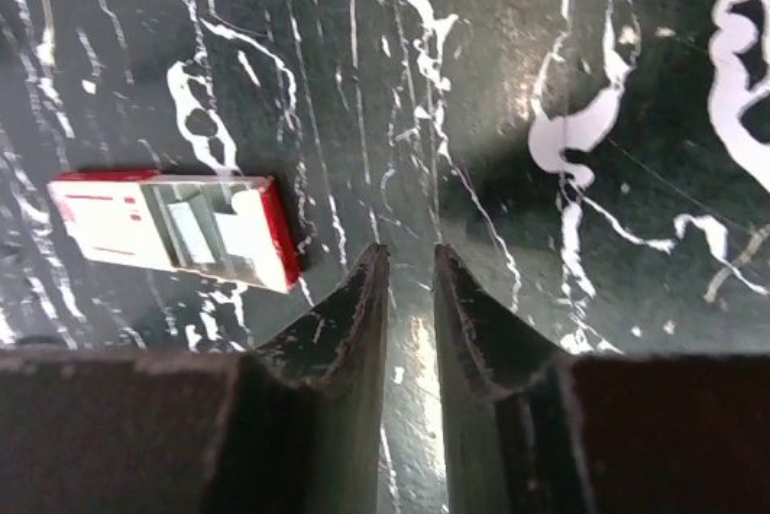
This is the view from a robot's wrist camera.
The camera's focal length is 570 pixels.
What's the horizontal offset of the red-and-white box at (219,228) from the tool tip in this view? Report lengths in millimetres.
That's 71 millimetres left.
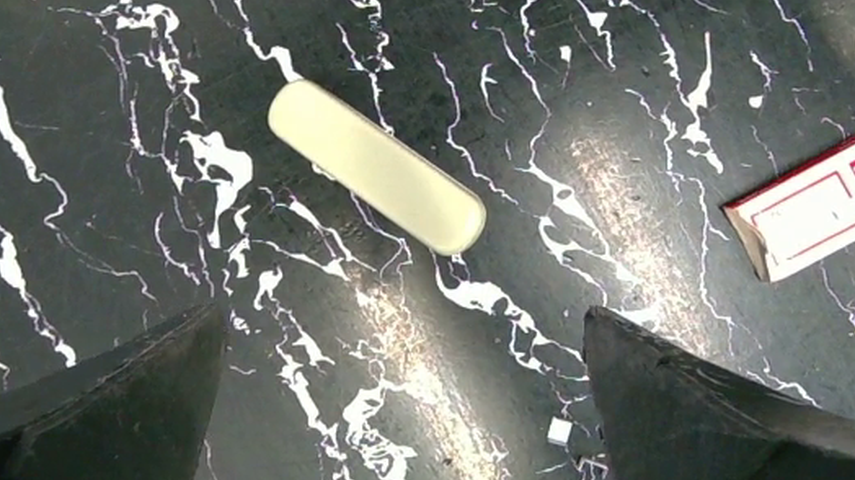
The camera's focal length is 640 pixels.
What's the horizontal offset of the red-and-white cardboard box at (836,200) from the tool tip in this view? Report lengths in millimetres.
That's 193 millimetres right.
